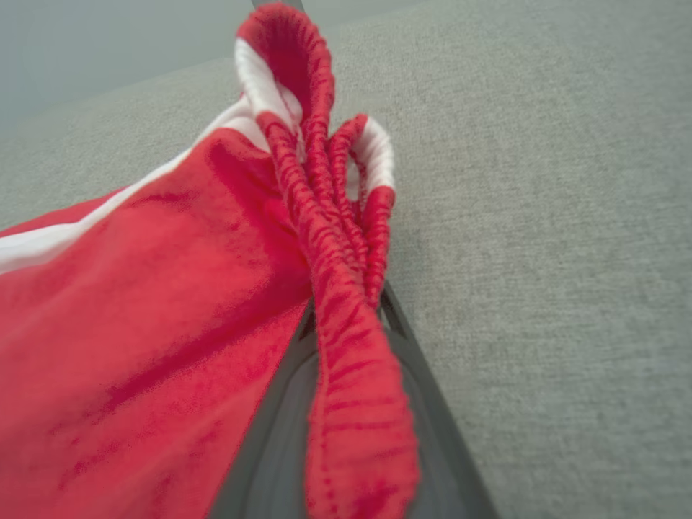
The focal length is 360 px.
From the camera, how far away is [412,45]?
0.211 metres

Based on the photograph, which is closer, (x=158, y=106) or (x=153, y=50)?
(x=158, y=106)

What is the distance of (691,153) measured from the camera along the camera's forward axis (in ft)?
0.393

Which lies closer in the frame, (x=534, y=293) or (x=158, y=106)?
(x=534, y=293)

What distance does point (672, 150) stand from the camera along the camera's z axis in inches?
4.81

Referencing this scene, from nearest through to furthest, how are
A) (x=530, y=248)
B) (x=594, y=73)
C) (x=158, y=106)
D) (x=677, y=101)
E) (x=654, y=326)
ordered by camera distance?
(x=654, y=326), (x=530, y=248), (x=677, y=101), (x=594, y=73), (x=158, y=106)

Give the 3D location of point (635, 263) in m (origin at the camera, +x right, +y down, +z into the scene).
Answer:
(0.085, 0.001, 0.104)

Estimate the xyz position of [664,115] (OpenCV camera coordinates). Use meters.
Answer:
(0.121, -0.055, 0.132)

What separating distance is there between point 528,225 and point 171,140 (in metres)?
0.197

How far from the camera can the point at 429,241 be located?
123 millimetres

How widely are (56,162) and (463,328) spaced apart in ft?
0.939

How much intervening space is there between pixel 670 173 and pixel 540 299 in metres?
0.068

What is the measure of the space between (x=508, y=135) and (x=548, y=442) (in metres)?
0.112

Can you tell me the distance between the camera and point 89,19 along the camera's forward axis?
544 mm

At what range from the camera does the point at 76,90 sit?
0.638 m

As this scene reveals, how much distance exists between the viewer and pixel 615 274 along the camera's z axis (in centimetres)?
10.3

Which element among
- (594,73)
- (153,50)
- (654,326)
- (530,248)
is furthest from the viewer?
(153,50)

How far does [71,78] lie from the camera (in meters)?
0.626

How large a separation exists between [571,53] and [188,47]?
24.29 inches

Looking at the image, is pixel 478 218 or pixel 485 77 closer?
pixel 478 218

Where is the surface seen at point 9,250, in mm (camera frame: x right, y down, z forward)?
(-161, -4, 161)

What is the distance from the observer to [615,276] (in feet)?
0.338

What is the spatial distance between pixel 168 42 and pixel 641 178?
0.694 metres
